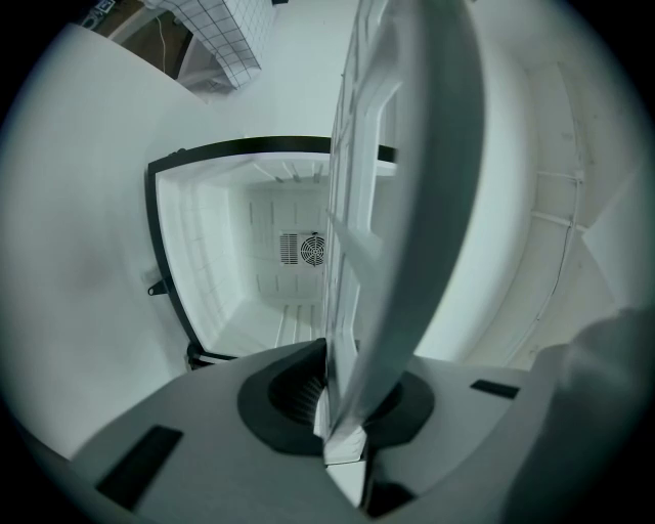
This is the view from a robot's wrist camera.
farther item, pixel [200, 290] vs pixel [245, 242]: pixel [245, 242]
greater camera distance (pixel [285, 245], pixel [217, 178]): pixel [285, 245]
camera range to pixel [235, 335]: 33 centimeters
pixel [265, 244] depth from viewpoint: 41 centimeters
